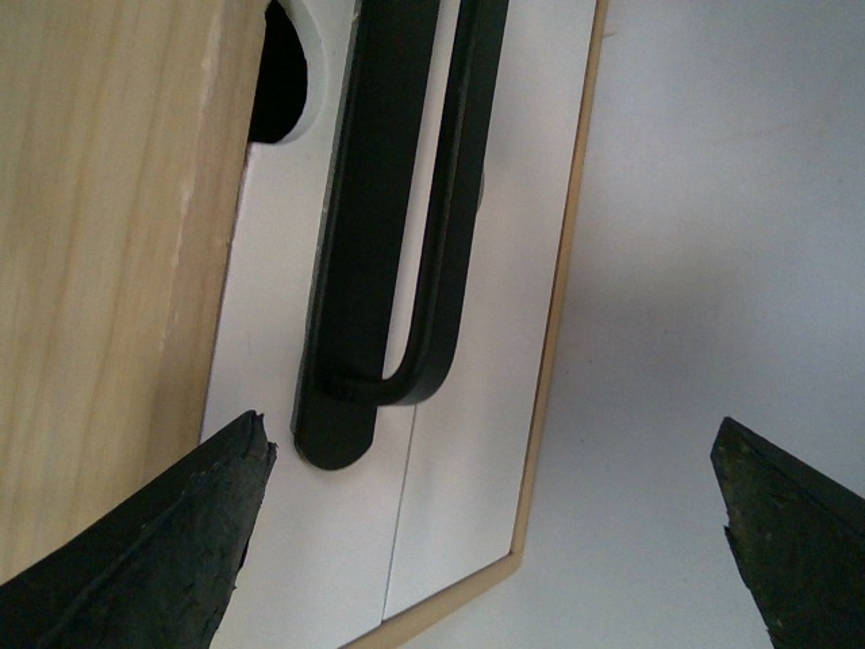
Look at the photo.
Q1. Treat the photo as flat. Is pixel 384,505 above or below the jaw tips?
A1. Pixel 384,505 appears below the jaw tips in the photo.

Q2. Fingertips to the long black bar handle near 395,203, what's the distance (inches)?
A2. approx 3.1 inches

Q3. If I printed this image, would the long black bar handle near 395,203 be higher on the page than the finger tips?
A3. Yes.

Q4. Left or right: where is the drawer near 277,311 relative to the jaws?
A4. My answer: left.

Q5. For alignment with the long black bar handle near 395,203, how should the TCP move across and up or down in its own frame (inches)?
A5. You'd move 0.8 inches left and 0.9 inches up.

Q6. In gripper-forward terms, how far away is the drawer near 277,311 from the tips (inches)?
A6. Still 1.5 inches.

